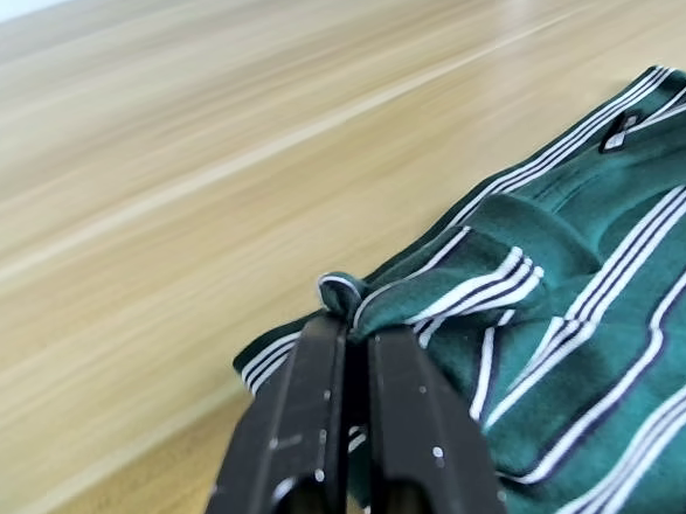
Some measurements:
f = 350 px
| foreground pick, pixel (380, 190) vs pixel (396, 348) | pixel (396, 348) |
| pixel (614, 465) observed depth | 9.2 cm |
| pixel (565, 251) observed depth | 12.7 cm |
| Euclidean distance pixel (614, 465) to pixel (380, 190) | 14.4 cm |
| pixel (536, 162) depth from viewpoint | 18.2 cm |
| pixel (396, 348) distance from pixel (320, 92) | 23.3 cm |
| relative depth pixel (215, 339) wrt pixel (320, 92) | -11.9 cm |
